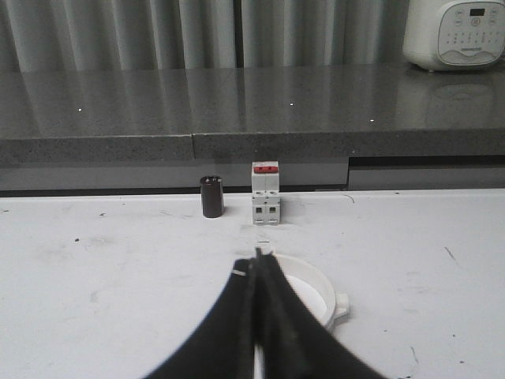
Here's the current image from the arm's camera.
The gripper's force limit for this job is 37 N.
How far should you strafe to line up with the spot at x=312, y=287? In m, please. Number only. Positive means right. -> 0.058
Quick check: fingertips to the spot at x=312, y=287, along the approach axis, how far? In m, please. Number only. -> 0.236
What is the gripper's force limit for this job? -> The gripper's force limit is 37 N.
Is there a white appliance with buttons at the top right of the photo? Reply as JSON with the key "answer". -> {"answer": "yes"}
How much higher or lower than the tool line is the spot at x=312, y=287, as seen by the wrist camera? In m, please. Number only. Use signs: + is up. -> -0.171
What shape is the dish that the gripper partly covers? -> The dish is round.
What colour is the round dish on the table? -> White
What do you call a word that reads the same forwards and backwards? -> A word that reads the same both ways is called a palindrome.
